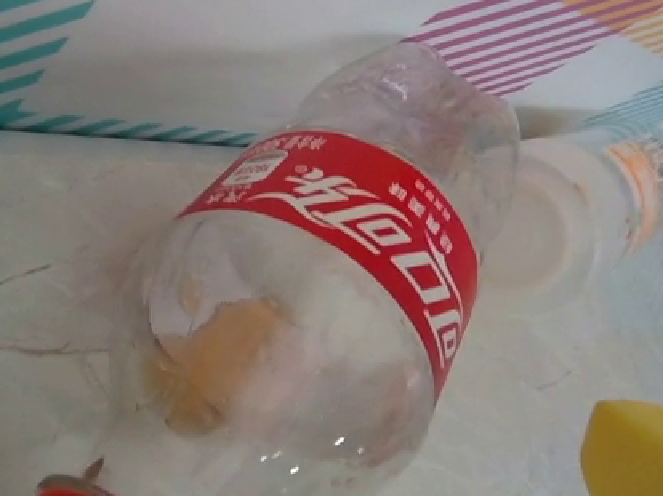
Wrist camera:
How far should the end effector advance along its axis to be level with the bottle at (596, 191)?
About 4.7 in
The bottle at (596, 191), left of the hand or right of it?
Right
